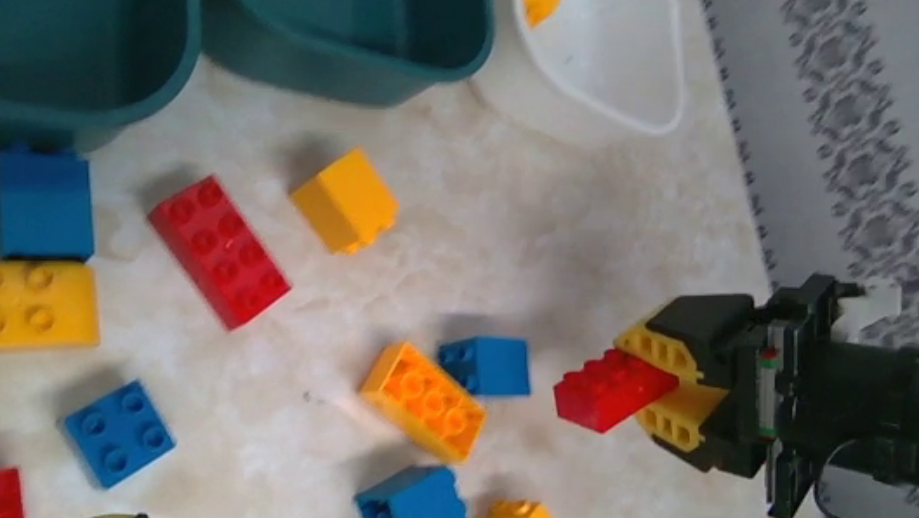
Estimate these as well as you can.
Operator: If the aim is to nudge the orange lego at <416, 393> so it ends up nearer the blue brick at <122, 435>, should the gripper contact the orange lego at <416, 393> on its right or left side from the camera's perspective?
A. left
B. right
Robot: B
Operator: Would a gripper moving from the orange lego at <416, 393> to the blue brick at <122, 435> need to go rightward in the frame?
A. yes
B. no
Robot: B
